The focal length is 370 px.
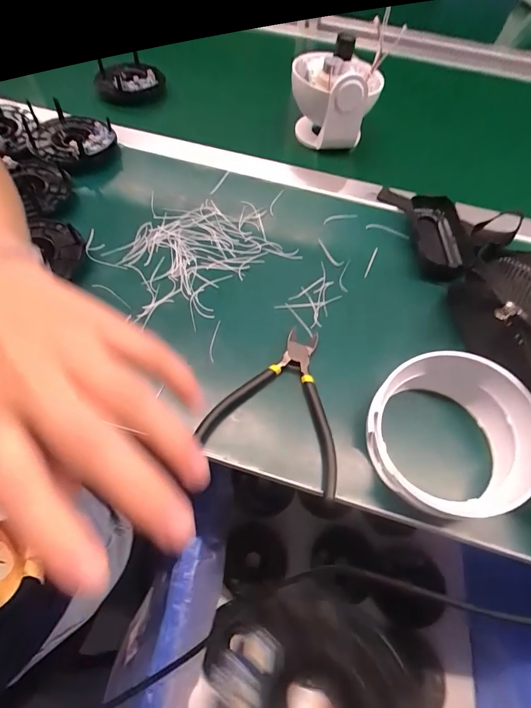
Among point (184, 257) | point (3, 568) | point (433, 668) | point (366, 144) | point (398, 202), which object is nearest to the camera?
point (3, 568)

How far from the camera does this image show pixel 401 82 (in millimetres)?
485

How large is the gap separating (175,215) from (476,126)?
0.649 meters

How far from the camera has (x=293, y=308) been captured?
14.52 inches

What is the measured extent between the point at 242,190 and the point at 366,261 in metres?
0.183

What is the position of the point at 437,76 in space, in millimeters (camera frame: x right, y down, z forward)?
(247, -398, 525)

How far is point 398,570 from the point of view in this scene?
1.867 ft

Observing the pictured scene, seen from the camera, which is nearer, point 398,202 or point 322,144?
point 398,202

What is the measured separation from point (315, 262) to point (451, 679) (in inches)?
22.62

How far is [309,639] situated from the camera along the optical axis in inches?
7.65

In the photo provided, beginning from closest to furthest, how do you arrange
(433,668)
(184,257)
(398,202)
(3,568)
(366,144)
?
(3,568) → (184,257) → (398,202) → (433,668) → (366,144)

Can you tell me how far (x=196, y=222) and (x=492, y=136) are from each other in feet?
2.307

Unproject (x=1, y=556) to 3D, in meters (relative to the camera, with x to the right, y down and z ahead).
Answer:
(-0.217, 0.167, 0.301)

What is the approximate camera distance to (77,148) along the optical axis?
435mm

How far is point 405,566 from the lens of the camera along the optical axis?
567 mm

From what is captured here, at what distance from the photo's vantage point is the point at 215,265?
391mm

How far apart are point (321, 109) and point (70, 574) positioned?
0.614m

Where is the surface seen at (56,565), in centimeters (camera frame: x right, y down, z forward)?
(-6.3, 6.4, 11.1)

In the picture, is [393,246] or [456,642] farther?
[456,642]

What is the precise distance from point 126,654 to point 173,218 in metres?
0.548

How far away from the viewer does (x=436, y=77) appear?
52.6cm

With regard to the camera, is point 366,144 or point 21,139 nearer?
point 21,139

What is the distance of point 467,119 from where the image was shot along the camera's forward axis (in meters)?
0.682
